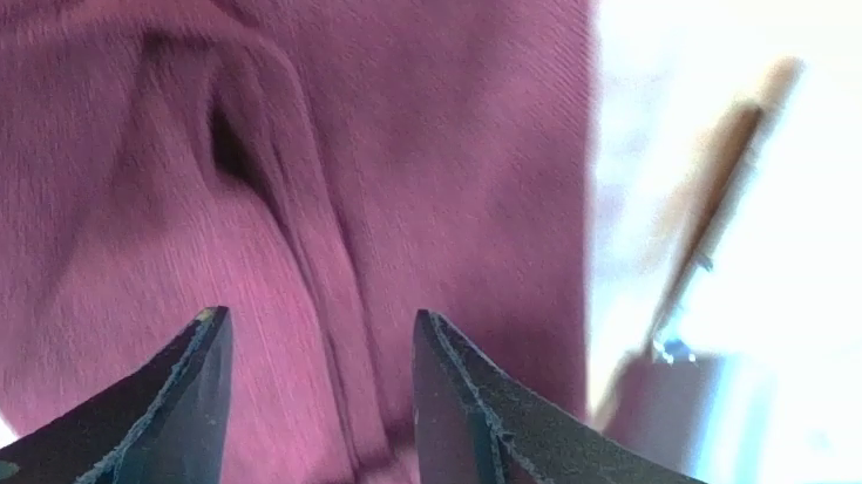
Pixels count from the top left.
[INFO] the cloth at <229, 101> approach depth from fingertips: 3.9 cm
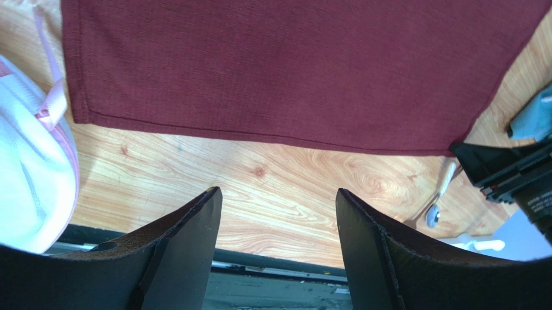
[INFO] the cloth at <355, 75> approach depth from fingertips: 17.0 cm
